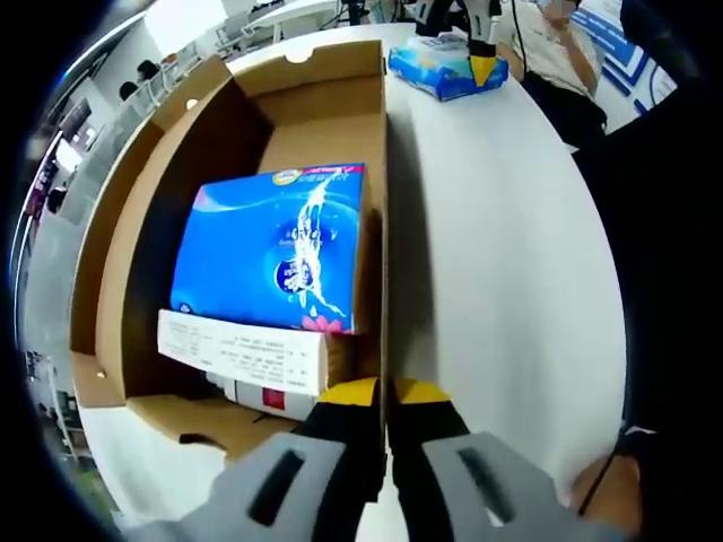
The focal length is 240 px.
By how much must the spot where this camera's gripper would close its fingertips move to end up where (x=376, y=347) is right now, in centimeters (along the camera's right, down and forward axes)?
(0.3, -0.4, 2.3)

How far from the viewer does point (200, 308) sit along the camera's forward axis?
10.9 centimetres

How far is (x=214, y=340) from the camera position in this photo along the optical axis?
0.309 ft

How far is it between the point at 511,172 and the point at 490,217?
2.52 inches

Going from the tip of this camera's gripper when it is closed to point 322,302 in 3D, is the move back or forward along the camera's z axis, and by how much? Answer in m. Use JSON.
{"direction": "back", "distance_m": 0.021}

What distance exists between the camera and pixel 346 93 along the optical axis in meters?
0.185

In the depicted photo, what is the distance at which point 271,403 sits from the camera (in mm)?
118

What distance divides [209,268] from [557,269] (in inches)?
9.94

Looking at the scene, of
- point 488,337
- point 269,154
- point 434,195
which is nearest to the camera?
point 488,337

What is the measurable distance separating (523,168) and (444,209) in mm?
108

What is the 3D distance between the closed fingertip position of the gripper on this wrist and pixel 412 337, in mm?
41

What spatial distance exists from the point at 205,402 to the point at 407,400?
0.139 metres

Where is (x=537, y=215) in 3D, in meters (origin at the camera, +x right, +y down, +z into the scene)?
(0.144, -0.053, 0.173)

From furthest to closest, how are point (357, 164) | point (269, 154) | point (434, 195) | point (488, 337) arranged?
point (269, 154), point (434, 195), point (488, 337), point (357, 164)

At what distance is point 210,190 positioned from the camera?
0.131 meters

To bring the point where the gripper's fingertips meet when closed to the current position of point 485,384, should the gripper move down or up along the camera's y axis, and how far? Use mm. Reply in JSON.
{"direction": "down", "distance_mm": 25}

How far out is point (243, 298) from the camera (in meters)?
0.107

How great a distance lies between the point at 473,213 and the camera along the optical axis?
176mm

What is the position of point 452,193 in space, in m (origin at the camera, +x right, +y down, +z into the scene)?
(0.063, -0.067, 0.182)

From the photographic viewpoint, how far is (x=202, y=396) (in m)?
0.123

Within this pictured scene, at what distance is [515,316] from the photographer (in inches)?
5.97

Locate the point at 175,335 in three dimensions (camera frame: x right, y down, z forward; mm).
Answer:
(-113, 35, 96)

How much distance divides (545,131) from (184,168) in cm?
38.3

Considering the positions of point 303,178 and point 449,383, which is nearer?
point 303,178

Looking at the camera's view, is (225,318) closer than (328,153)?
Yes

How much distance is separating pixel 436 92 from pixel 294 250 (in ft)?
0.790
